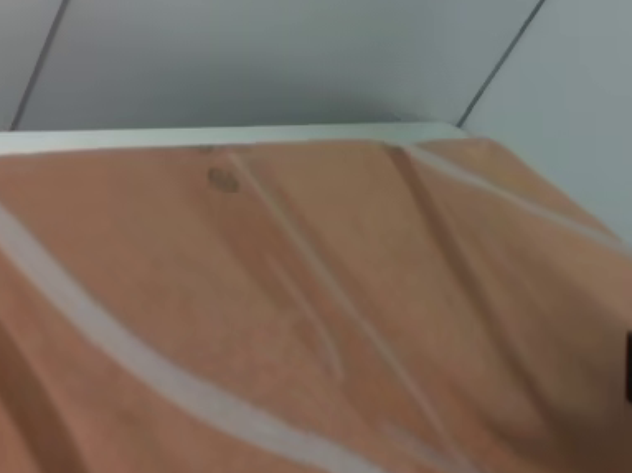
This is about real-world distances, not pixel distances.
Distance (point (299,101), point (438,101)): 13.0 centimeters.
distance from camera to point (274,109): 74.6 centimeters.
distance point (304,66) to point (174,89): 10.1 centimeters.
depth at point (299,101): 75.1 centimeters.
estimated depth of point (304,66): 72.8 centimeters.
